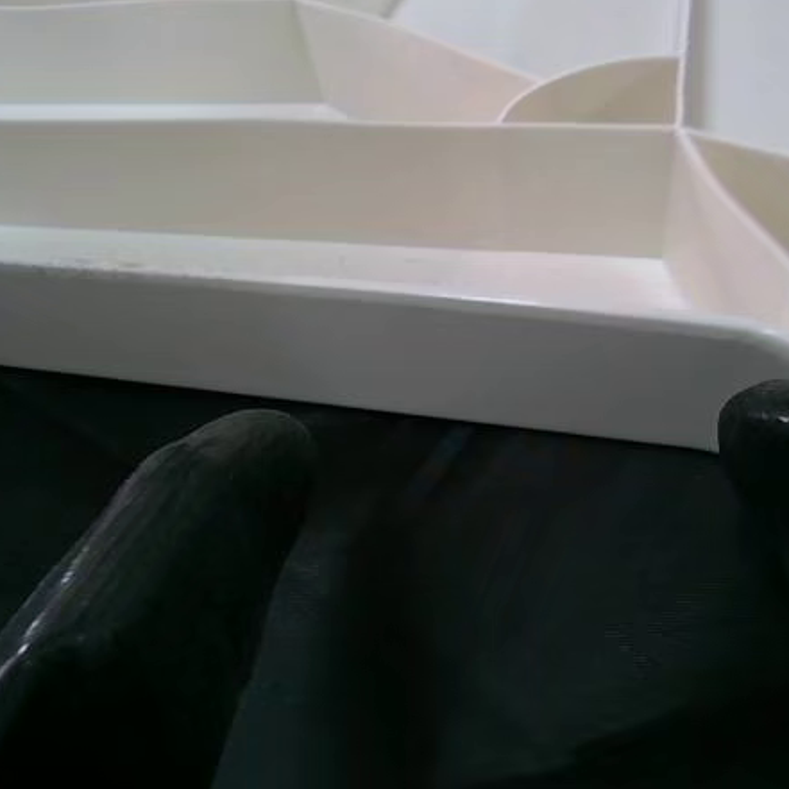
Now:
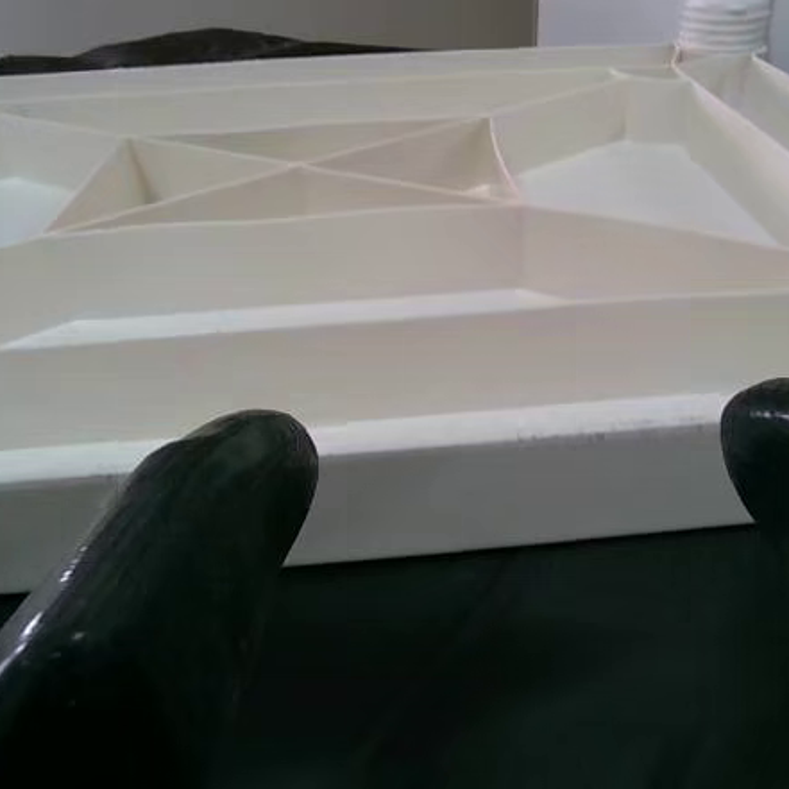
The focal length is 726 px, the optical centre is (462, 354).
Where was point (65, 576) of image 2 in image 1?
on the gripper
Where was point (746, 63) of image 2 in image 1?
out of view
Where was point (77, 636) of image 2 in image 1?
on the gripper
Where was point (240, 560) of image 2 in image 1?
on the gripper
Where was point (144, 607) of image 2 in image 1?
on the gripper
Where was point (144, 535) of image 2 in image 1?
on the gripper
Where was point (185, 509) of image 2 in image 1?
on the gripper
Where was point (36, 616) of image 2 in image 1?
on the gripper
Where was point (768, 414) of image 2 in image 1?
on the gripper
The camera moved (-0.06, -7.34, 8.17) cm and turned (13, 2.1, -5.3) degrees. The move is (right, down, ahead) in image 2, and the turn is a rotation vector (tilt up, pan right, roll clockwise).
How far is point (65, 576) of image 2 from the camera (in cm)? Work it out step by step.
Same point in image 1: it moves with the camera, so can't triangulate
Depth: about 5.9 cm
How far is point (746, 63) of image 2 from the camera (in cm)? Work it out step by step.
Same point in image 1: out of view, so can't triangulate
Depth: about 37.5 cm
